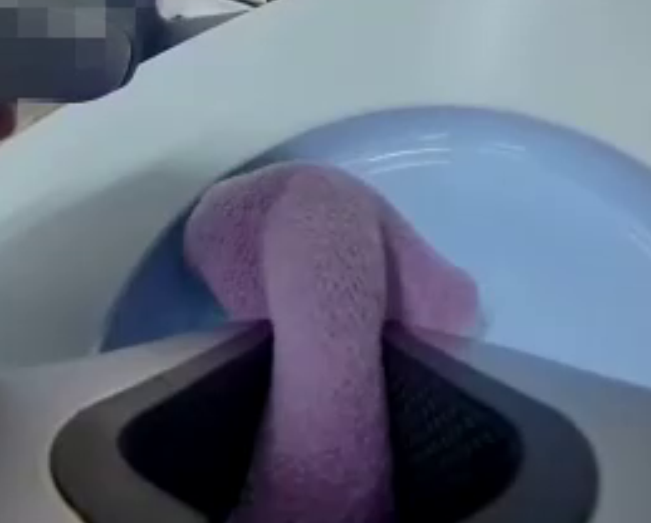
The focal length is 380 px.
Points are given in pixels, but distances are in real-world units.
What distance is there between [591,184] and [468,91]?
0.347 feet

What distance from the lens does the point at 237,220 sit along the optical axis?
0.125m

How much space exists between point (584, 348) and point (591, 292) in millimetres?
25

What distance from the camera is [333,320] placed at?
0.102 meters

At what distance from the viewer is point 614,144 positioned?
198 millimetres

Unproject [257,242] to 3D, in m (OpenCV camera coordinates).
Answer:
(-0.022, -0.006, 0.124)

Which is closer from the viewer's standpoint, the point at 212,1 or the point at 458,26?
the point at 458,26

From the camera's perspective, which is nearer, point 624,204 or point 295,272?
point 295,272

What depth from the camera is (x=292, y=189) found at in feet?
0.385

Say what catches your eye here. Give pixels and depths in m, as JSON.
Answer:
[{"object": "plate", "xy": [612, 257], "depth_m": 0.152}, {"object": "cloth", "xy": [312, 272], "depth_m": 0.106}]

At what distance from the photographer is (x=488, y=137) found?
176 mm

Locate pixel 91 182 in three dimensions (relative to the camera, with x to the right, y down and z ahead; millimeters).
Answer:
(-134, -38, 196)

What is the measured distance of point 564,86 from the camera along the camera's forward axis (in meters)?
0.227

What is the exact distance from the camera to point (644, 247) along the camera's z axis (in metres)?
0.151

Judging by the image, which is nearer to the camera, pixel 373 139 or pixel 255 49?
pixel 373 139

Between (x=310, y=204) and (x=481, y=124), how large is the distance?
0.114 meters

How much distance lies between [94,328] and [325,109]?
0.172 metres

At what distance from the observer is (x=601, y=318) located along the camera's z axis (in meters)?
0.141
